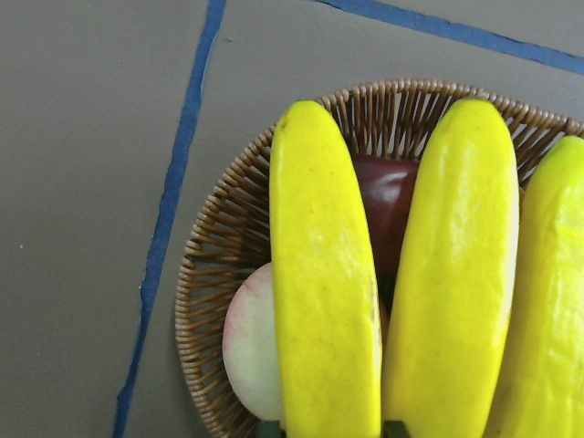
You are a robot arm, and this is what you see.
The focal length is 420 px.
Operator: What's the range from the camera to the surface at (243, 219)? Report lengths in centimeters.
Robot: 22.1 cm
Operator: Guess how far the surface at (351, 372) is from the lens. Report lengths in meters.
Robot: 0.135 m
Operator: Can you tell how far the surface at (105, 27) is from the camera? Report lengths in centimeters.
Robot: 24.3 cm
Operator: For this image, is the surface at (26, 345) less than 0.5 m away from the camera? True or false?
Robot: true
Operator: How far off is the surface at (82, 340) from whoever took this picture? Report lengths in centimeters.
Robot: 25.2 cm
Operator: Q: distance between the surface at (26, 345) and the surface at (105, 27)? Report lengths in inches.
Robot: 7.6 in
